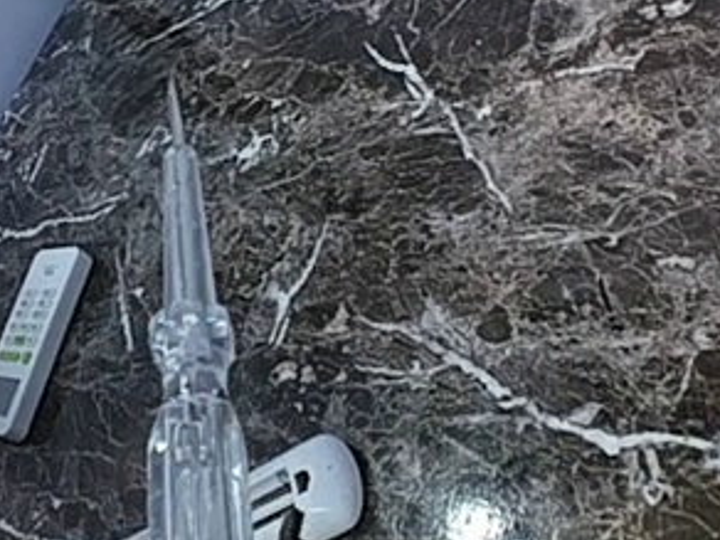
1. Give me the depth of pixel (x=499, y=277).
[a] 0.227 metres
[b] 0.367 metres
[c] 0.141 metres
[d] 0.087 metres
[b]
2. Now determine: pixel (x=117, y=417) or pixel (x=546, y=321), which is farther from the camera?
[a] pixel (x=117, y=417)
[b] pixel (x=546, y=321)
[a]
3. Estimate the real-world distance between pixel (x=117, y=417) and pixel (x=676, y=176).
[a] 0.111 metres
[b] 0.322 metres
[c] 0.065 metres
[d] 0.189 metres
[b]
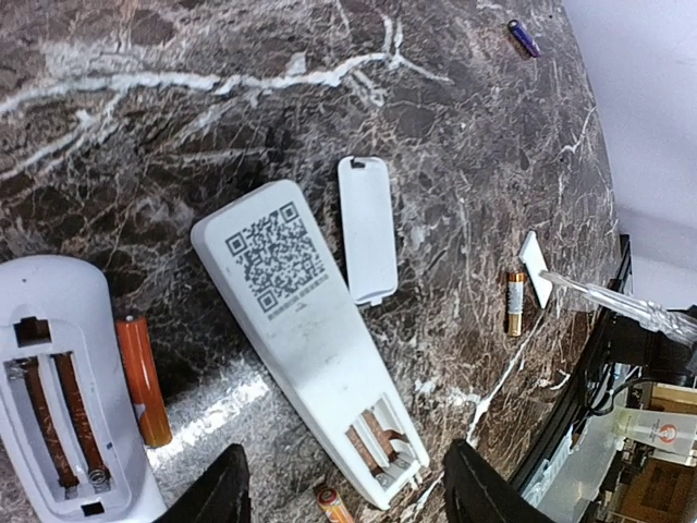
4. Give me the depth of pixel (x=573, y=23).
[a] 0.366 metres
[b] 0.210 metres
[a]
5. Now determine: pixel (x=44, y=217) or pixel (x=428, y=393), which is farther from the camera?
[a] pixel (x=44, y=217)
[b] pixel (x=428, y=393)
[b]
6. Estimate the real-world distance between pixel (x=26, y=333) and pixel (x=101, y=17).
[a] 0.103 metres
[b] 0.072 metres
[a]
